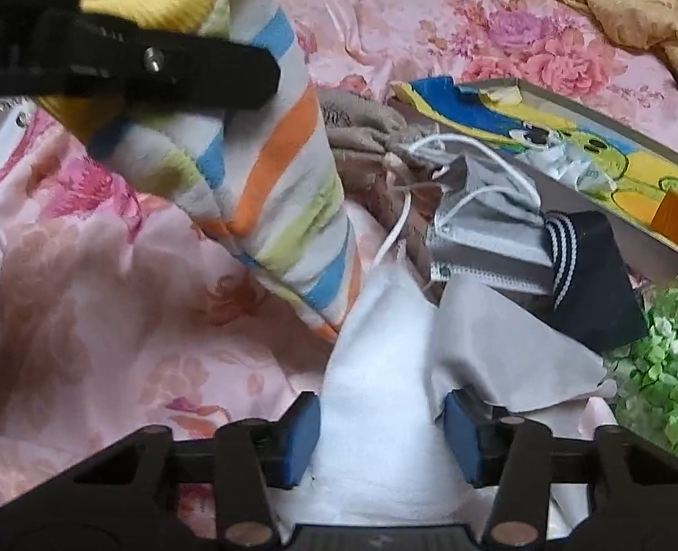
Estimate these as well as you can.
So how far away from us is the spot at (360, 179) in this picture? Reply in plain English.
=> Roughly 29.1 cm from the viewpoint.
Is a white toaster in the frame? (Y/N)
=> N
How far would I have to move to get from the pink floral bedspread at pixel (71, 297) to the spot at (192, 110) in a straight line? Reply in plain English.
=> Approximately 13.2 cm.
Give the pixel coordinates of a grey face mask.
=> (490, 229)
